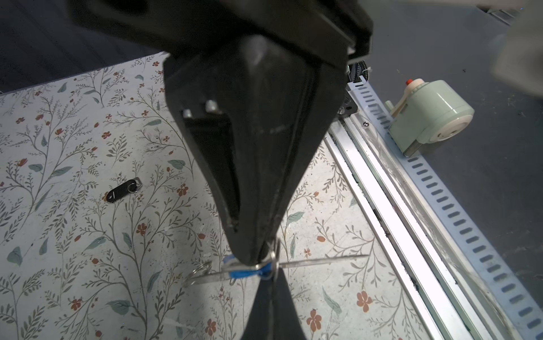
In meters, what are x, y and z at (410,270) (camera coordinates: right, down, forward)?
(0.177, 0.119, 0.243)

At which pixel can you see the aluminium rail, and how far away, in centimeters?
(382, 205), 27.8 centimeters

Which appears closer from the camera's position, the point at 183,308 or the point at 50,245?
the point at 183,308

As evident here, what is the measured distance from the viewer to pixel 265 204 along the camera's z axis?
0.069 metres

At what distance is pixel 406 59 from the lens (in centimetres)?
40.5

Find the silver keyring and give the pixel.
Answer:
(274, 260)

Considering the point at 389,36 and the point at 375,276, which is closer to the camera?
the point at 375,276

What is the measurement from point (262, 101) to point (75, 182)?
17.17 inches

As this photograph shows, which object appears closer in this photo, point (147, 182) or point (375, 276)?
point (375, 276)

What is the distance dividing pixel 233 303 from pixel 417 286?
0.754 ft

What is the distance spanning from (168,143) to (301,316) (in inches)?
12.99

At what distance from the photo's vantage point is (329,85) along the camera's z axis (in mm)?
62

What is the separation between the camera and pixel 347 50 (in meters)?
0.067

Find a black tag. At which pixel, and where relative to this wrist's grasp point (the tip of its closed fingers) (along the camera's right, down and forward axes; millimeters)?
(122, 190), offset (-243, -20, 216)

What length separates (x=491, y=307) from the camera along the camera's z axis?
21.7 cm

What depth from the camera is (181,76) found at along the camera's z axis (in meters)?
0.068

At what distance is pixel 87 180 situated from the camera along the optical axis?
32.7 cm

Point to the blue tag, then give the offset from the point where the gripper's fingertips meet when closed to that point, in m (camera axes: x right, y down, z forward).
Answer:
[245,272], offset (-0.011, -0.007, -0.007)

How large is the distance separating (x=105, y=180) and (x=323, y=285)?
37.8 centimetres

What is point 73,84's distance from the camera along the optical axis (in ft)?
1.442

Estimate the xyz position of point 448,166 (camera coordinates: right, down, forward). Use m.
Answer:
(0.274, -0.005, 0.296)
